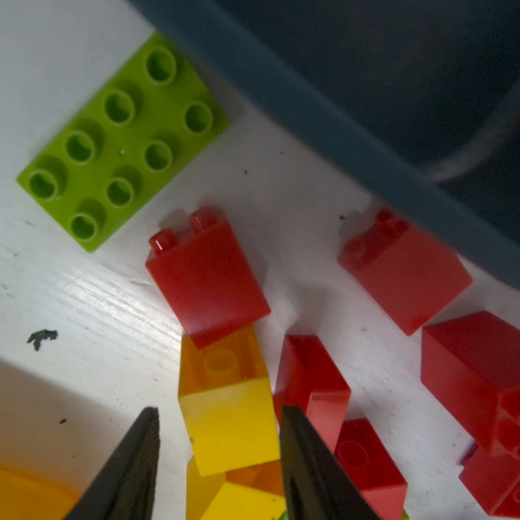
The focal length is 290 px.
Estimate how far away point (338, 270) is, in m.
0.12
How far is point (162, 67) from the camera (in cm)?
8.5
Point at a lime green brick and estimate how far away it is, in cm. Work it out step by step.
Pixel: (154, 116)
Edges: (54, 219), (197, 73)
Span in the image = sqrt((197 - 54)^2 + (219 - 73)^2) = 204 px
Actual span ≈ 6.3 cm
Depth = focal length * actual span / span in the image = 290 * 6.3 / 204 = 9.0 cm
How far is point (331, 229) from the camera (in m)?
0.12
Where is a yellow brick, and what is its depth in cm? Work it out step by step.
Pixel: (225, 401)
Edges: (180, 408), (271, 393)
Span in the image = sqrt((271 - 180)^2 + (408 - 393)^2) = 92 px
Actual span ≈ 3.1 cm
Depth = focal length * actual span / span in the image = 290 * 3.1 / 92 = 9.8 cm
